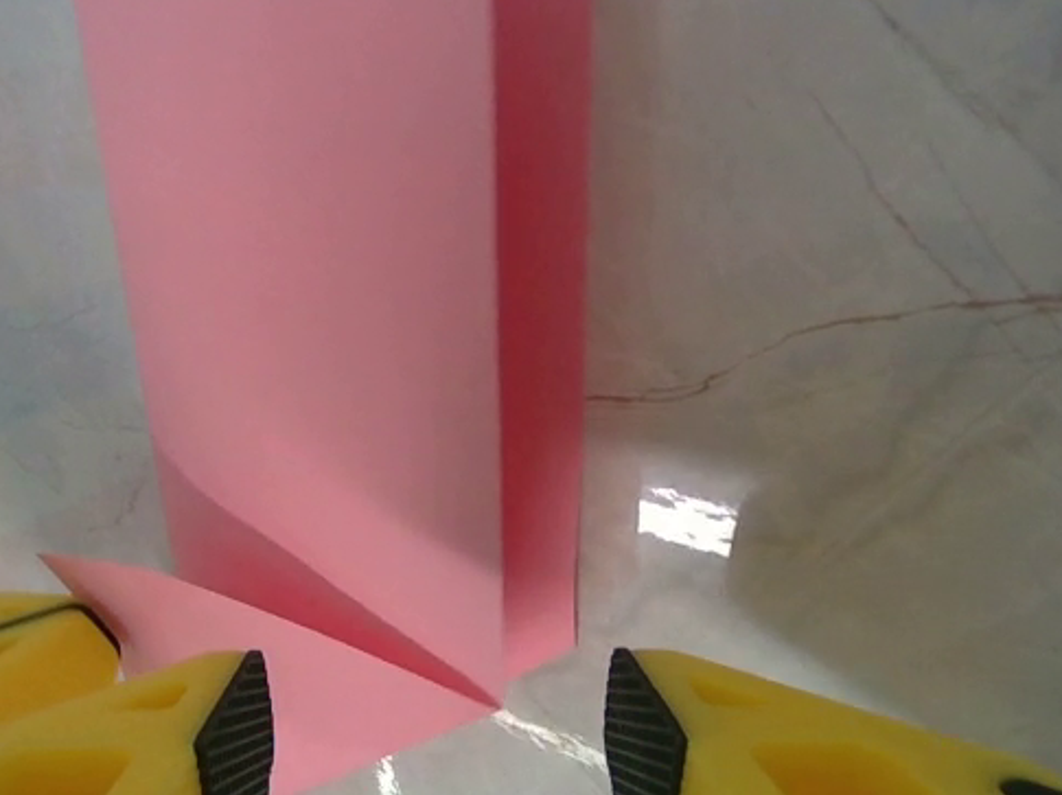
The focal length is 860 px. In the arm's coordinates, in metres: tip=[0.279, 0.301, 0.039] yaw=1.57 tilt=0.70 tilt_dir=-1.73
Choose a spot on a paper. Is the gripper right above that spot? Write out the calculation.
Paper: pixel (349, 222)
Going straight down, the gripper lands at: (573, 575)
Error right in the image ~ -0.035 m
Error up in the image ~ 0.044 m
Image right, in the arm's axes = (cos(yaw), sin(yaw)) = (cos(1.57), sin(1.57)) = (0.001, 1.000)
Image up, in the arm's axes = (-sin(yaw), cos(yaw)) = (-1.000, 0.001)
Move = error right * image right + error up * image up = -0.035 * (0.001, 1.000) + 0.044 * (-1.000, 0.001) = (-0.044, -0.035) m
Goal = tip + move = (0.279, 0.301) + (-0.044, -0.035) = (0.235, 0.266) m
Length of the move = sqrt((-0.044)**2 + (-0.035)**2) = 0.056 m
Lined up (within 0.02 m)? 0.056 >= 0.02, so no
